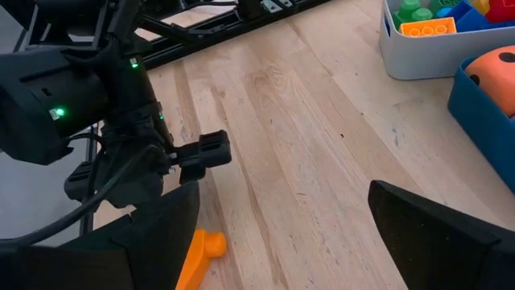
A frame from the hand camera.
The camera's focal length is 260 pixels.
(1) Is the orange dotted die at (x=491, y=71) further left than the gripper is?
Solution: nope
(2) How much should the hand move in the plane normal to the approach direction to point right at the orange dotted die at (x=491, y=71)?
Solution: 9.7 in right, 1.3 in up
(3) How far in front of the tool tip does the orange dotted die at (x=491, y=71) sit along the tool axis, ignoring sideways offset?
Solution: 7.8 in
